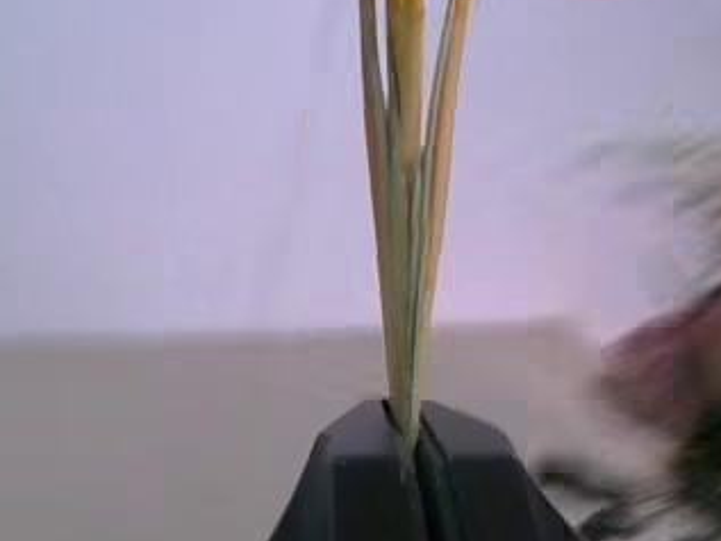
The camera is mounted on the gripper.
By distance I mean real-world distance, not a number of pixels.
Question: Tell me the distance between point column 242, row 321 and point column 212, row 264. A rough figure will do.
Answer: ~7cm.

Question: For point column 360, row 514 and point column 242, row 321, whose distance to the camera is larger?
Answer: Point column 242, row 321.

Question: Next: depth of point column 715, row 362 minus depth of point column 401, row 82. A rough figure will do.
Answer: ~13cm.

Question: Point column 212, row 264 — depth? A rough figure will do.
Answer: ~74cm.

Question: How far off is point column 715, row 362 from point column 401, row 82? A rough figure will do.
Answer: ~16cm.

